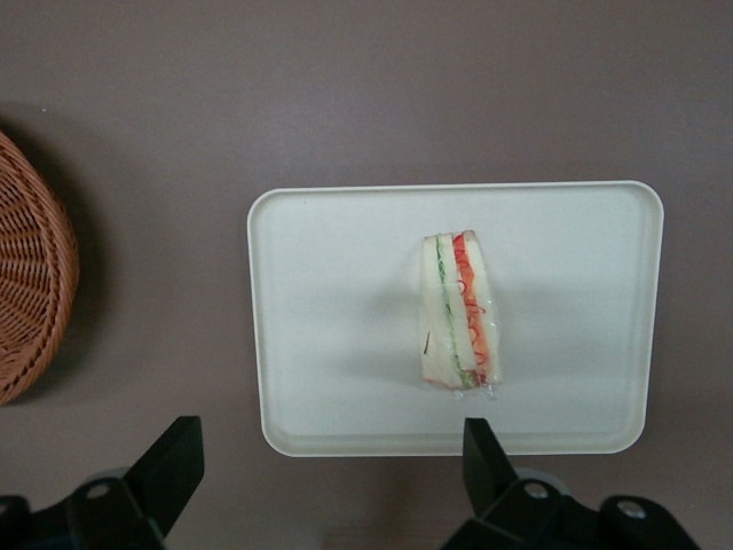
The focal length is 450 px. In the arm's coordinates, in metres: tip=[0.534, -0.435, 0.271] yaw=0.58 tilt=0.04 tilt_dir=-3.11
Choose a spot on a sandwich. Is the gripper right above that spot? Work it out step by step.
Sandwich: at (458, 311)
Going straight down, the gripper lands at: (364, 295)
Error right in the picture ~ 0.079 m
Error up in the picture ~ -0.003 m
Picture right, in the arm's axes = (cos(yaw), sin(yaw)) = (cos(0.58), sin(0.58)) = (0.836, 0.548)
Picture up, in the arm's axes = (-sin(yaw), cos(yaw)) = (-0.548, 0.836)
Move = error right * picture right + error up * picture up = 0.079 * (0.836, 0.548) + (-0.003) * (-0.548, 0.836) = (0.068, 0.041) m
New position = tip + move = (0.534, -0.435) + (0.068, 0.041) = (0.602, -0.394) m
Distance to move = sqrt(0.068**2 + 0.041**2) = 0.079 m
Lined up (within 0.02 m)? 0.079 >= 0.02, so no
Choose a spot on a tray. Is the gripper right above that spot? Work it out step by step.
Tray: at (333, 345)
Going straight down, the gripper lands at: (364, 295)
Error right in the picture ~ -0.031 m
Error up in the picture ~ -0.050 m
Picture right, in the arm's axes = (cos(yaw), sin(yaw)) = (cos(0.58), sin(0.58)) = (0.836, 0.548)
Picture up, in the arm's axes = (-sin(yaw), cos(yaw)) = (-0.548, 0.836)
Move = error right * picture right + error up * picture up = -0.031 * (0.836, 0.548) + (-0.050) * (-0.548, 0.836) = (0.001, -0.059) m
New position = tip + move = (0.534, -0.435) + (0.001, -0.059) = (0.535, -0.494) m
Distance to move = sqrt(0.001**2 + (-0.059)**2) = 0.059 m
Lined up (within 0.02 m)? 0.059 >= 0.02, so no
